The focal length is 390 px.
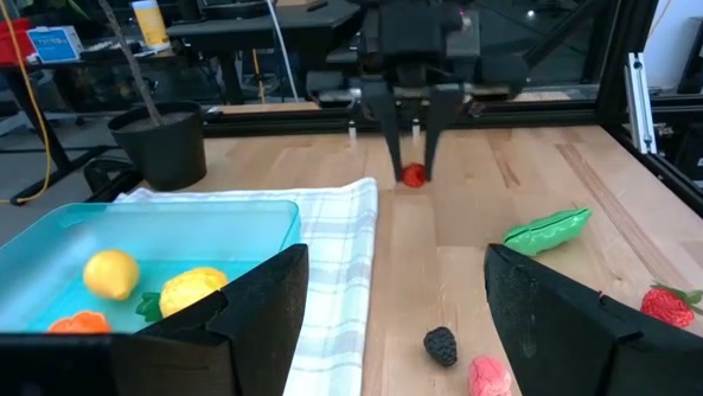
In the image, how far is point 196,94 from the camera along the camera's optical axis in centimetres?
333.1

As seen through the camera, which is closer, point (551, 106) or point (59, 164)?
point (551, 106)

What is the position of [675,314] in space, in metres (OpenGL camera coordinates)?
(0.235, -0.085, -0.268)

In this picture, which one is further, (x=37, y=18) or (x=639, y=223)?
(x=37, y=18)

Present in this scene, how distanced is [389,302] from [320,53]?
0.741m

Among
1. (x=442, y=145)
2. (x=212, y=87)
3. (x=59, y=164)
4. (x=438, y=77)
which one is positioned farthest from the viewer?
(x=212, y=87)

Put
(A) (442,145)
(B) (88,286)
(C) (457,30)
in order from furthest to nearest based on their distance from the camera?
(A) (442,145)
(B) (88,286)
(C) (457,30)

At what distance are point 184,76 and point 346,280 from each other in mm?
3448

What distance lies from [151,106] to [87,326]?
12.68 inches

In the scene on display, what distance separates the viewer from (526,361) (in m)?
0.082

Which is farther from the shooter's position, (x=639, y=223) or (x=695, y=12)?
(x=695, y=12)

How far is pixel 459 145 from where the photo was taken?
1.924ft

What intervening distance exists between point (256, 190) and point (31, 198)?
251.8 cm

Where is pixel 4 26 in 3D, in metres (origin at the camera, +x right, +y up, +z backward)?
(-1.718, 0.848, -1.945)

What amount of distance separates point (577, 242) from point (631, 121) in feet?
0.923

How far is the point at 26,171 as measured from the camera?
8.826 feet

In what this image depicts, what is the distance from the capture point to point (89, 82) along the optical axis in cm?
346.3

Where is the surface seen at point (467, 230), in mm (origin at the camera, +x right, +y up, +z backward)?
(125, -35, -408)

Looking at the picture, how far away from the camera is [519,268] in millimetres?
86

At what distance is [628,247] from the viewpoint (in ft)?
1.193

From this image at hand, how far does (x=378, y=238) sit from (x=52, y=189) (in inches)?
108.63

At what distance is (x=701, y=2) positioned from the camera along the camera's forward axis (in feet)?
8.783

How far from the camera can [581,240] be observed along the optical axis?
1.242 feet
